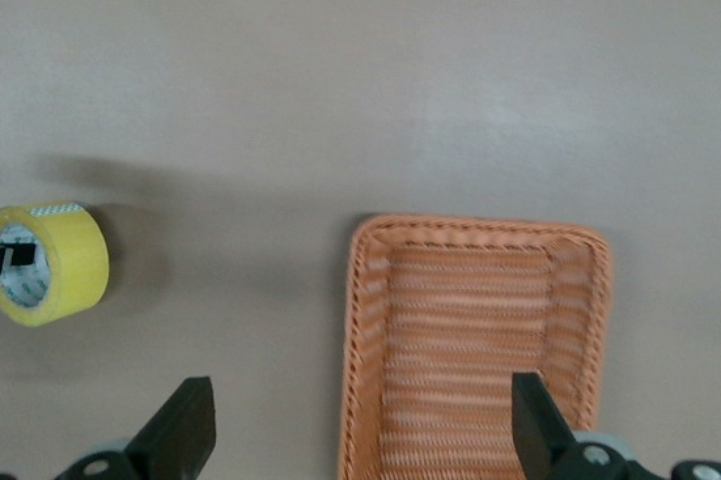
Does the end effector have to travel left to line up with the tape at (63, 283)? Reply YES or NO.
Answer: YES
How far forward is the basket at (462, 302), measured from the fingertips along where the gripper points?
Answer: 361 millimeters
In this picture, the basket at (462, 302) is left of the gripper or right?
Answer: Right
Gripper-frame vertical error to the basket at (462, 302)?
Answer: 91 millimeters down
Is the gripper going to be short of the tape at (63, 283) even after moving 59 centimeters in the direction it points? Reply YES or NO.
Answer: NO
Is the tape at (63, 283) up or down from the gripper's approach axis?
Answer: Down
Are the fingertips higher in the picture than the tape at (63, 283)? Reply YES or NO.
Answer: NO
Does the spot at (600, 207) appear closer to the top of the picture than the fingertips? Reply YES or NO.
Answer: YES
